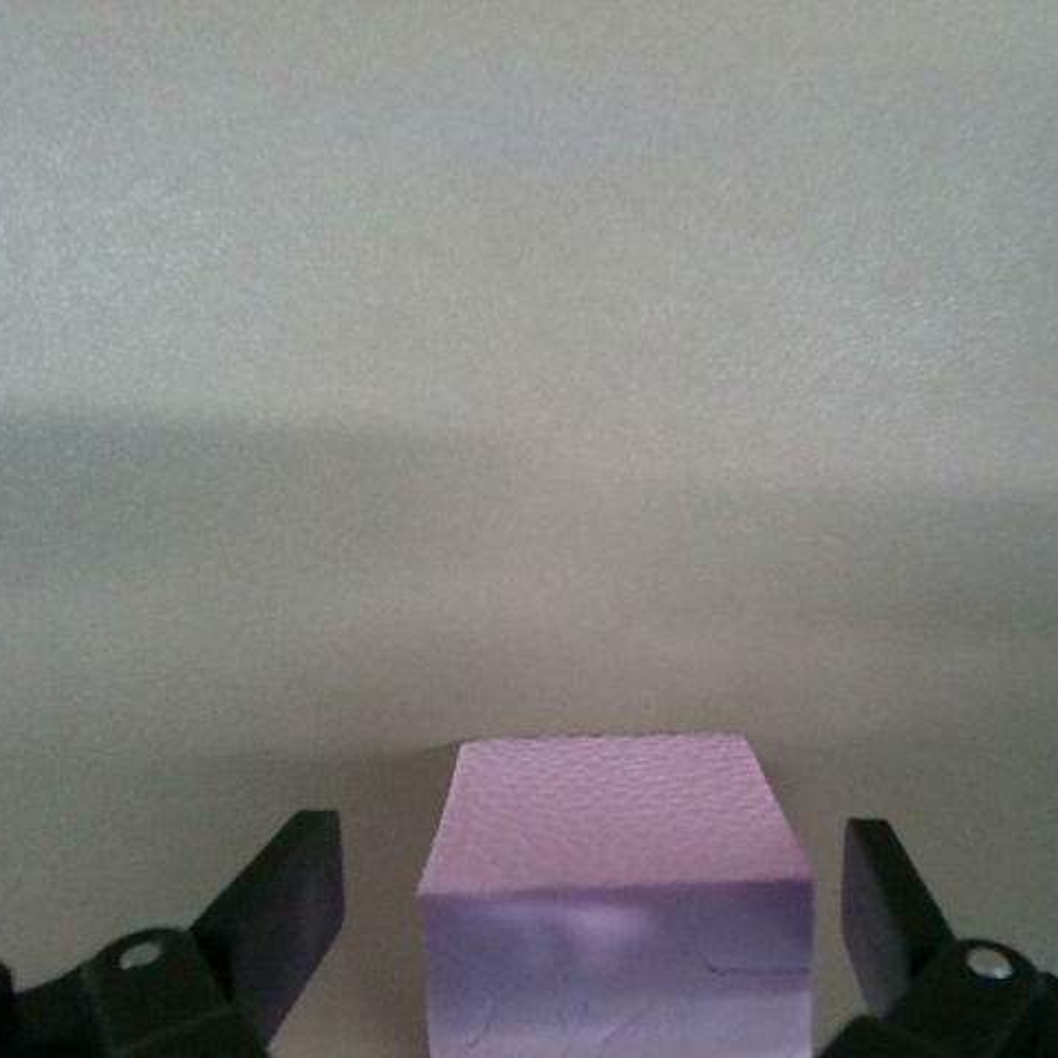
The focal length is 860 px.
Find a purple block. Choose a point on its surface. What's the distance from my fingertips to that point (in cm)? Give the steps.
Where the fingertips would meet: pixel (594, 861), depth ≈ 16.4 cm
Purple block: pixel (613, 893), depth ≈ 11.7 cm
Ahead = object depth - fingertip depth = 11.7 - 16.4 = -4.7 cm
Right of the fingertips ≈ 0.6 cm
Down from the fingertips ≈ -1.3 cm
Straight-line distance = √(ahead² + right² + down²) = √((-4.7)² + 0.6² + (-1.3)²) = 4.9 cm
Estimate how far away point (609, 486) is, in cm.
17.0
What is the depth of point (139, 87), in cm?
15.1
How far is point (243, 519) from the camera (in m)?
0.17
